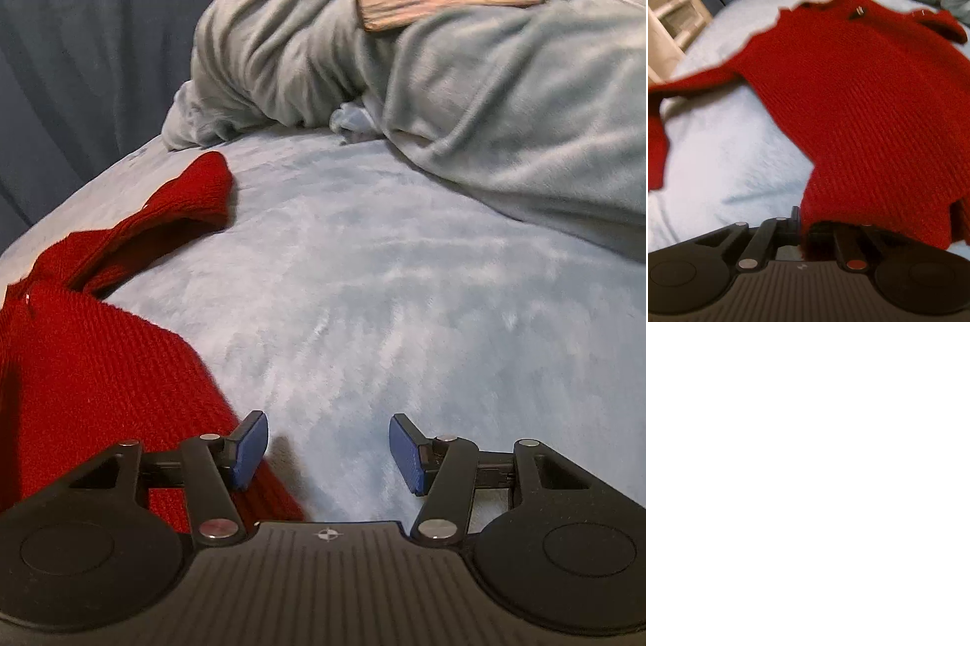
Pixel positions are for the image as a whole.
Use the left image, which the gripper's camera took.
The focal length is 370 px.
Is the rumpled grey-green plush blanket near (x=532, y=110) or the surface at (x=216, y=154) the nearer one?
rumpled grey-green plush blanket near (x=532, y=110)
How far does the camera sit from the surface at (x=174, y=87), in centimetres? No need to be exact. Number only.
101
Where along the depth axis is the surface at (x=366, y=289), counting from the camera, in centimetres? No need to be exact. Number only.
23
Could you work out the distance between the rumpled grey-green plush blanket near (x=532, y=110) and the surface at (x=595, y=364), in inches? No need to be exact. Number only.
6
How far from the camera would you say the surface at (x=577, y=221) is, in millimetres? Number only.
199
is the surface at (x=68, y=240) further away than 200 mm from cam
Yes
